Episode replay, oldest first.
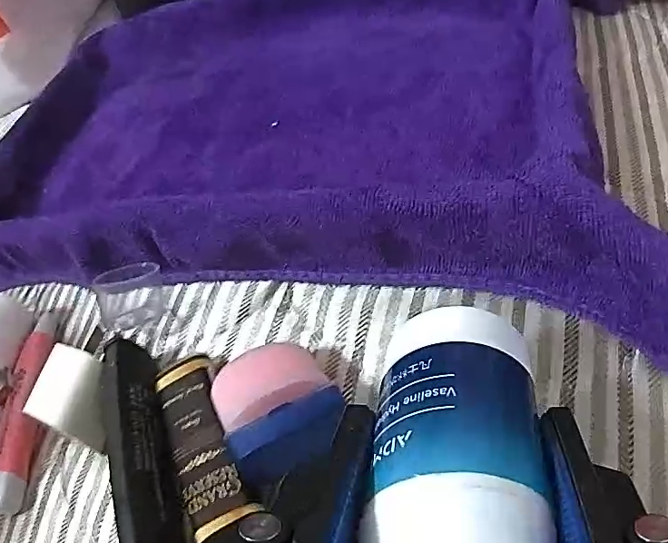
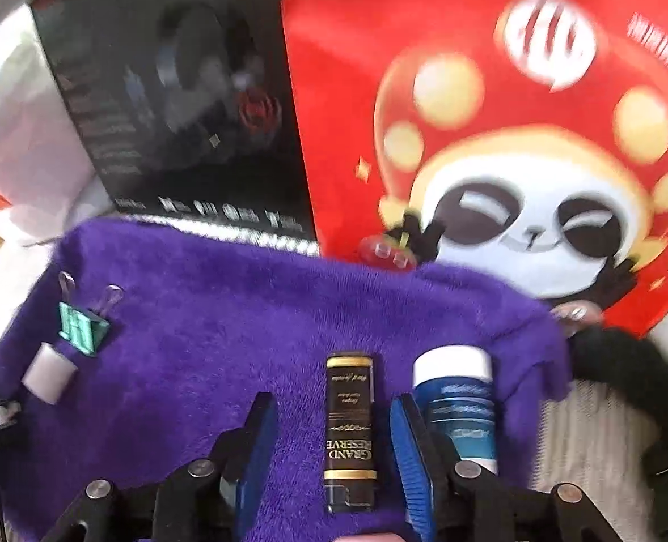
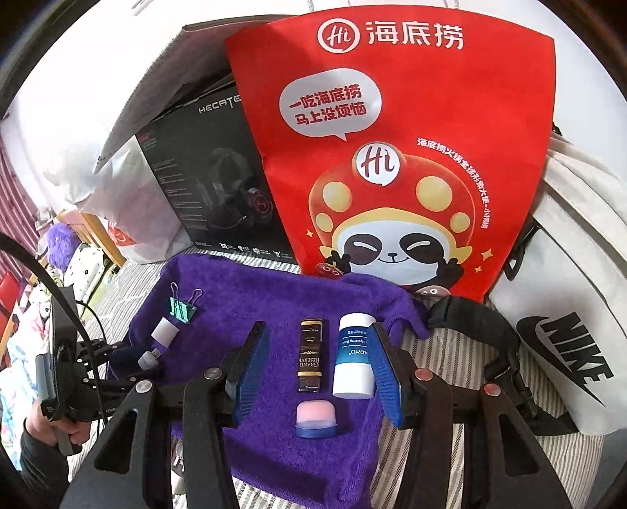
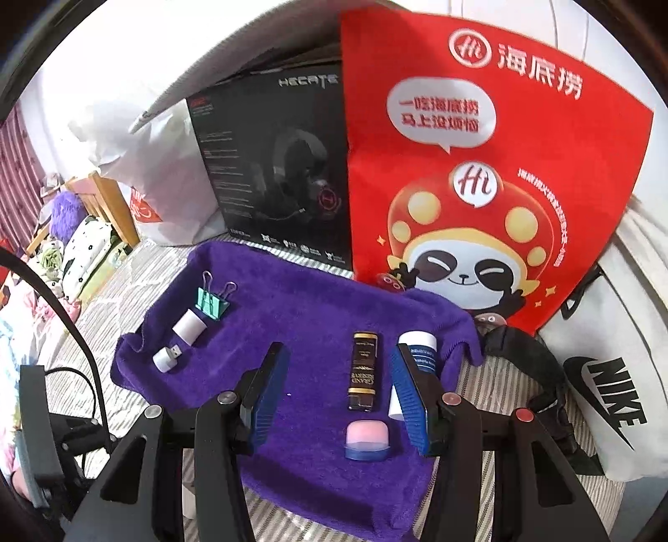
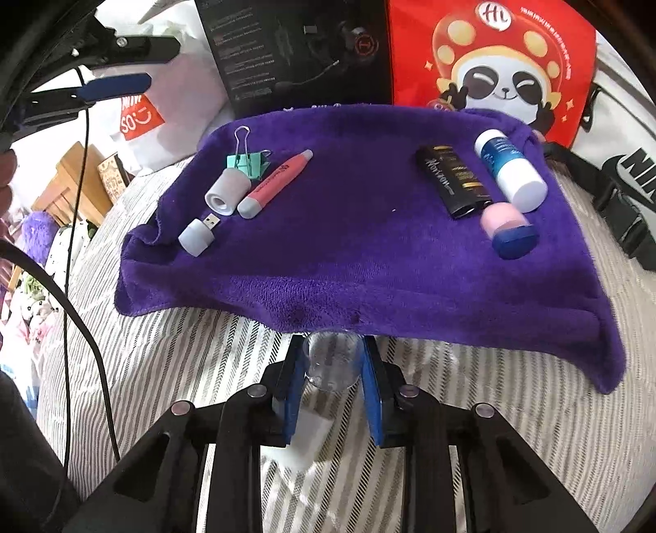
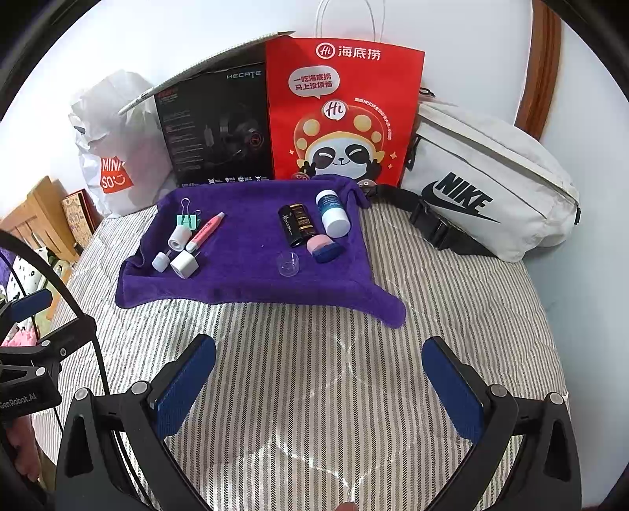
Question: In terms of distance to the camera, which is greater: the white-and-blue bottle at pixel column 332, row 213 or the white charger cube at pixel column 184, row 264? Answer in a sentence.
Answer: Of the white-and-blue bottle at pixel column 332, row 213 and the white charger cube at pixel column 184, row 264, the more distant from the viewpoint is the white-and-blue bottle.

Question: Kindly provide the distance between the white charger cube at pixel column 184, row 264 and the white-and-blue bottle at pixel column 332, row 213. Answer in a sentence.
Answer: Measured point to point, the white charger cube at pixel column 184, row 264 and the white-and-blue bottle at pixel column 332, row 213 are 21.4 centimetres apart.

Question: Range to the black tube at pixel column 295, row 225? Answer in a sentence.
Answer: The depth of the black tube at pixel column 295, row 225 is 34.2 centimetres.

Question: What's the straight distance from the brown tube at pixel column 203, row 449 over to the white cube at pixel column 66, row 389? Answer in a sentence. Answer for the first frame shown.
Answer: From the brown tube at pixel column 203, row 449 to the white cube at pixel column 66, row 389 it is 5.6 centimetres.

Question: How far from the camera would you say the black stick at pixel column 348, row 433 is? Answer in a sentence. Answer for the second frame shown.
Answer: Along the camera's viewing axis, the black stick at pixel column 348, row 433 is 14.2 centimetres out.

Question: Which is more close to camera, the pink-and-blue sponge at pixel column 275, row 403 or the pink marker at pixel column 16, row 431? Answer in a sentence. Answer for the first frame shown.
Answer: Checking the pink-and-blue sponge at pixel column 275, row 403 against the pink marker at pixel column 16, row 431, the one with less depth is the pink-and-blue sponge.

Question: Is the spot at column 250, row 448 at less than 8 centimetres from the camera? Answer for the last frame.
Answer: Nope.

